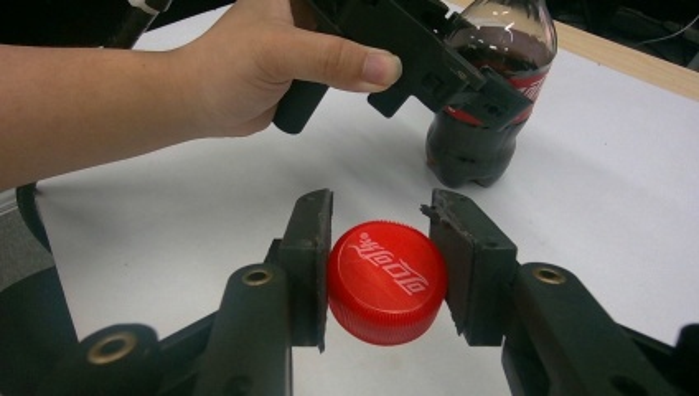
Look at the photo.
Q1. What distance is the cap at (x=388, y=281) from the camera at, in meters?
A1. The cap at (x=388, y=281) sits 0.08 m from the camera.

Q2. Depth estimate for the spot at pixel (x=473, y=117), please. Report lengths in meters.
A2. Along the camera's viewing axis, the spot at pixel (x=473, y=117) is 0.21 m out.

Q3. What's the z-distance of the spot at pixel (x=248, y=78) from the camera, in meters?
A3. As far as I can tell, the spot at pixel (x=248, y=78) is 0.17 m from the camera.

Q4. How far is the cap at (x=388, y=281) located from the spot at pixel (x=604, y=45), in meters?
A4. From the cap at (x=388, y=281) to the spot at pixel (x=604, y=45) it is 0.48 m.

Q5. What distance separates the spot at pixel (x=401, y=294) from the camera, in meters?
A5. The camera depth at the spot at pixel (x=401, y=294) is 0.08 m.

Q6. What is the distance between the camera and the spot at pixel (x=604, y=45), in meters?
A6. The camera is separated from the spot at pixel (x=604, y=45) by 0.41 m.

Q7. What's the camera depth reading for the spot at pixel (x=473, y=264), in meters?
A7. Seen from the camera, the spot at pixel (x=473, y=264) lies at a depth of 0.08 m.

